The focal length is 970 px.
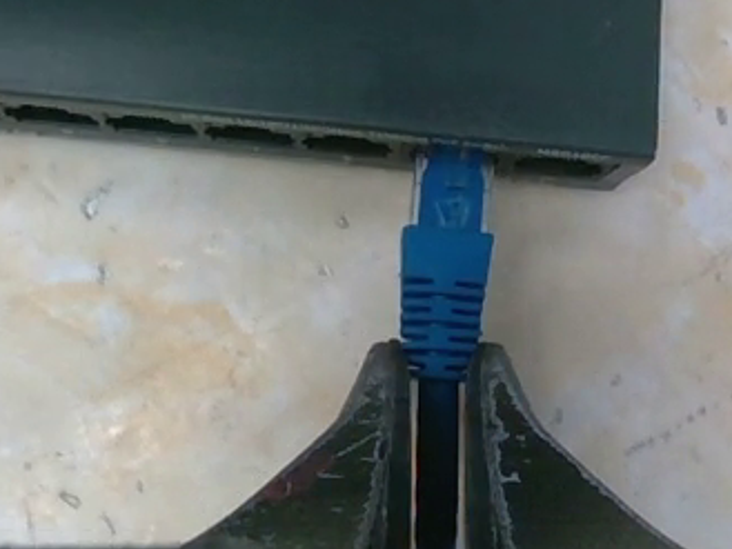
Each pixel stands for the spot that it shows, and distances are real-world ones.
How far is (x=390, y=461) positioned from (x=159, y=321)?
0.237 ft

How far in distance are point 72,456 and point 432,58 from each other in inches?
3.30

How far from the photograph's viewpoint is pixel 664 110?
0.539 ft

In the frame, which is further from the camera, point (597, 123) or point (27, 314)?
point (27, 314)

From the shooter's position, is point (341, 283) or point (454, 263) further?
point (341, 283)

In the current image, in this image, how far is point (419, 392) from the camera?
0.412ft

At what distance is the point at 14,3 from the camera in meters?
0.135

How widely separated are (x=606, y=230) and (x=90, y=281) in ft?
0.281

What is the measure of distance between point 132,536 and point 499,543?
94 millimetres

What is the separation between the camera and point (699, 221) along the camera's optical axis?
0.162 metres

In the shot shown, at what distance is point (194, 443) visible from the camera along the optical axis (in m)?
0.158

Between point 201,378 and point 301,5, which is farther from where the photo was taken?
point 201,378

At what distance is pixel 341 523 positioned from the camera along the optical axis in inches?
3.27

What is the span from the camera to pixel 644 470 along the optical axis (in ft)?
0.518

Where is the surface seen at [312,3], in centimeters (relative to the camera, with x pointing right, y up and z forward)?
(-0.7, 3.8, 13.6)

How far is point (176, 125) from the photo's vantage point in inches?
6.08

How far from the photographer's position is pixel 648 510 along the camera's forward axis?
15.7 cm

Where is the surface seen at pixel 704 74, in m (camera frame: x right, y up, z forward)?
(0.060, 0.036, 0.165)

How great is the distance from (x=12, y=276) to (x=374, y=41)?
71mm

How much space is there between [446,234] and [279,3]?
0.040 metres

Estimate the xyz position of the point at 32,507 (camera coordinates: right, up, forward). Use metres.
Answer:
(-0.051, -0.036, 0.157)
